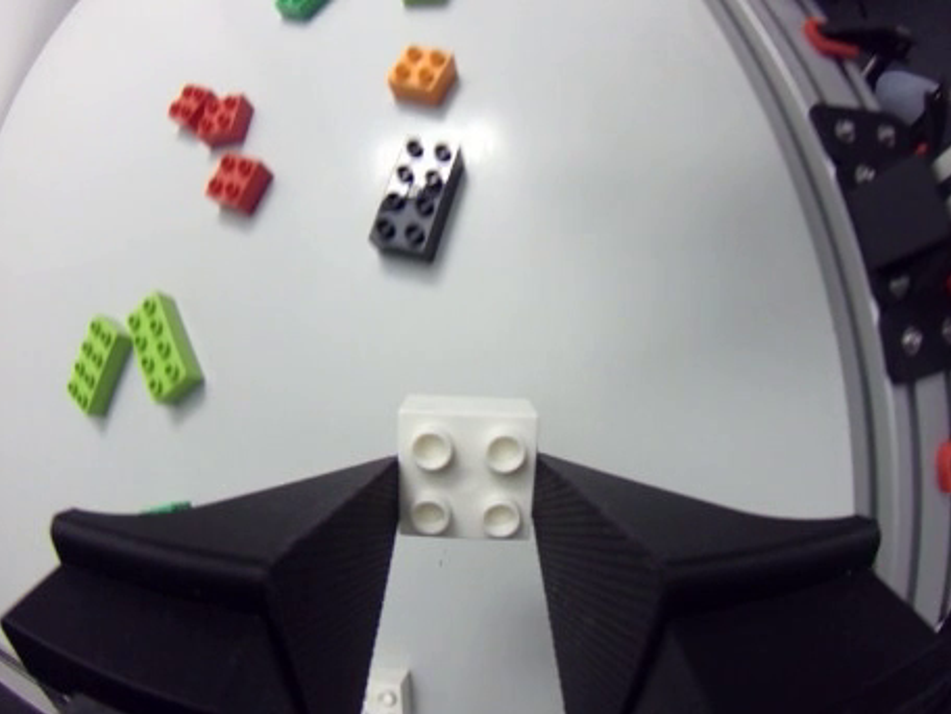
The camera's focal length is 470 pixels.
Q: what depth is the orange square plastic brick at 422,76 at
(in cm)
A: 24.9
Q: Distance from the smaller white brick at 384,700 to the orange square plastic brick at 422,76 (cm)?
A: 34.3
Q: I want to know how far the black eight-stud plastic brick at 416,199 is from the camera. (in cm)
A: 23.2
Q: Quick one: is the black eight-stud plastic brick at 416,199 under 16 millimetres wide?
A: No.
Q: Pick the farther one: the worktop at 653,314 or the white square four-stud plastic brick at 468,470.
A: worktop
